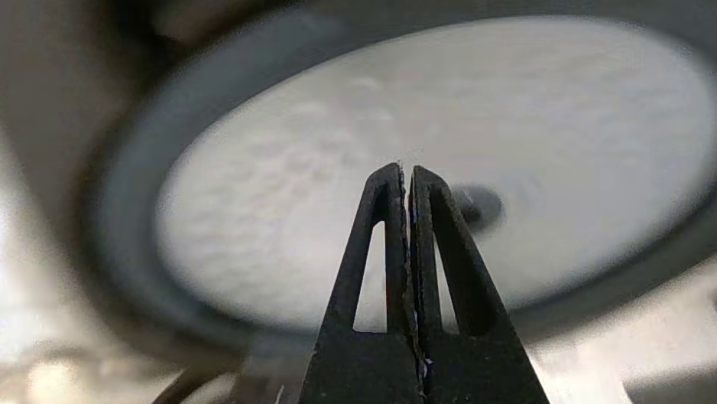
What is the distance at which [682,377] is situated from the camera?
57.3 centimetres

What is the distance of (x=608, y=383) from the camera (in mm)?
538

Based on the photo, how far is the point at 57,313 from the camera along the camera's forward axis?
36.8 cm

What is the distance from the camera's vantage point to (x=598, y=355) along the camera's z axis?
0.56 meters

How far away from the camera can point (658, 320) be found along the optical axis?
62.3 centimetres
